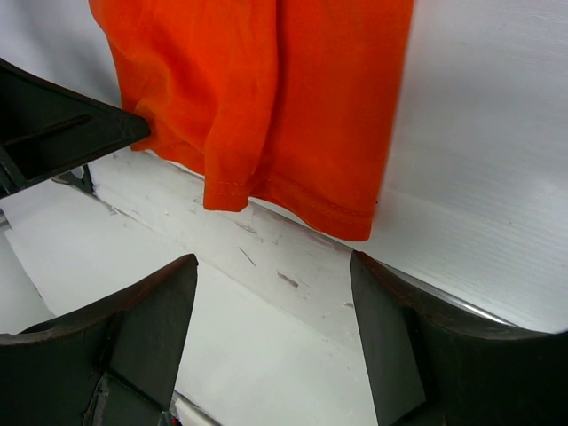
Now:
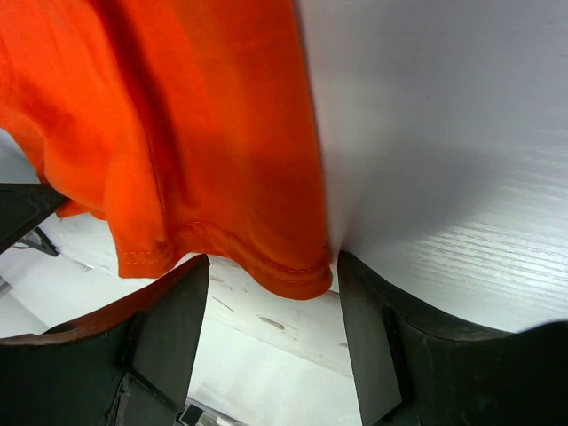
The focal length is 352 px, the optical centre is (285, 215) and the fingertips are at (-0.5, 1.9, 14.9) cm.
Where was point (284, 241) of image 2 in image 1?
[350, 184]
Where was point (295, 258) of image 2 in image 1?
[354, 200]
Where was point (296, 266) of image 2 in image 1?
[352, 208]
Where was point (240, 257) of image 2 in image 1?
[296, 201]
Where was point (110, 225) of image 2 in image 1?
[201, 161]
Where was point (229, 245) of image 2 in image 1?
[288, 191]
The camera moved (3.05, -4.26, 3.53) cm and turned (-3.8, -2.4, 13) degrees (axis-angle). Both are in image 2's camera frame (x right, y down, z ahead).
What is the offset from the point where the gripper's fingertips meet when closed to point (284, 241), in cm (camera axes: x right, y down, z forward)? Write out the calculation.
Match in image 1: (350, 184)
Lens distortion: small
With the camera's turn undone = (350, 184) rotated by (3.8, 2.4, -13) degrees = (354, 144)
Disparity in y = 144 - 241 = -97 px
Pixels from centre = 144 - 215 = -71 px
Depth = (focal length · move down - pixels from centre · move ahead) / disparity = (352 · (-4.26) - (-71) · 3.53) / (-97) = (-1499.52 - (-250.63)) / (-97) = -1248.89 / (-97) = 12.9 cm
Right of the camera = (x - centre x) · depth / focal length = (284 - 285) · 12.9 / 352 = 0.0 cm
Down from the camera = (y - centre y) · depth / focal length = (241 - 215) · 12.9 / 352 = 1.0 cm
From the fingertips = (right, down, depth) - fingertips = (0.0, 1.0, 12.9) - (-0.5, 1.9, 14.9) = (0.5, -0.9, -2.0) cm
Between the fingers? no
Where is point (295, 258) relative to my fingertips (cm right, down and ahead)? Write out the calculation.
Match in image 1: (354, 200)
Lens distortion: small
With the camera's turn undone = (354, 200) rotated by (3.8, 2.4, -13) degrees = (362, 159)
Disparity in y = 159 - 258 = -99 px
Pixels from centre = 159 - 215 = -56 px
Depth = (focal length · move down - pixels from centre · move ahead) / disparity = (352 · (-4.26) - (-56) · 3.53) / (-99) = (-1499.52 - (-197.68)) / (-99) = -1301.84 / (-99) = 13.1 cm
Right of the camera = (x - centre x) · depth / focal length = (295 - 285) · 13.1 / 352 = 0.4 cm
Down from the camera = (y - centre y) · depth / focal length = (258 - 215) · 13.1 / 352 = 1.6 cm
From the fingertips = (right, down, depth) - fingertips = (0.4, 1.6, 13.1) - (-0.5, 1.9, 14.9) = (0.9, -0.3, -1.8) cm
Between the fingers? maybe
